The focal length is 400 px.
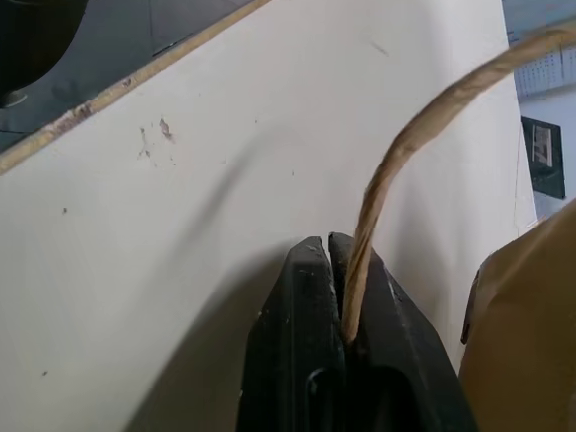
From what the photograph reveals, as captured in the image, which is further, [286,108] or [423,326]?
[286,108]

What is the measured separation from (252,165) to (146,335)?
1.80 inches

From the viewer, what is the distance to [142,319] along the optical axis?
73 mm

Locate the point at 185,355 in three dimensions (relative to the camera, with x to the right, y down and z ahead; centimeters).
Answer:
(-2.0, 2.8, 7.9)

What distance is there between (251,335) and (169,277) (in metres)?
0.021

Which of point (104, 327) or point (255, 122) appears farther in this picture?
point (255, 122)

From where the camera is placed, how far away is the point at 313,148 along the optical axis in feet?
0.391

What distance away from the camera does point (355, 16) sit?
150 millimetres

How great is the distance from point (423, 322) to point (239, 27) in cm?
8.0

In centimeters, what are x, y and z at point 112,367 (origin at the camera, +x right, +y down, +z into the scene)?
(-3.0, 2.6, 6.9)

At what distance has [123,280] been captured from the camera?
7.1 centimetres

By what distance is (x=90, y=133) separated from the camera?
69mm

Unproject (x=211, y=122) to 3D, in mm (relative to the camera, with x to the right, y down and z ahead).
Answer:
(-17, -21, 89)

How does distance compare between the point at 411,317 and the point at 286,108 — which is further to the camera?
the point at 286,108

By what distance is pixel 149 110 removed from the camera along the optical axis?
7.8cm

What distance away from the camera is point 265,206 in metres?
0.100

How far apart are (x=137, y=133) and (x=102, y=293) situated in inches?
1.19

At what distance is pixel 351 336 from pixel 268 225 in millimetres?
43

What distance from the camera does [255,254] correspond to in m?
0.096

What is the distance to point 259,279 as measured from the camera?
0.096 meters

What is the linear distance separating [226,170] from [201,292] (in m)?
0.028
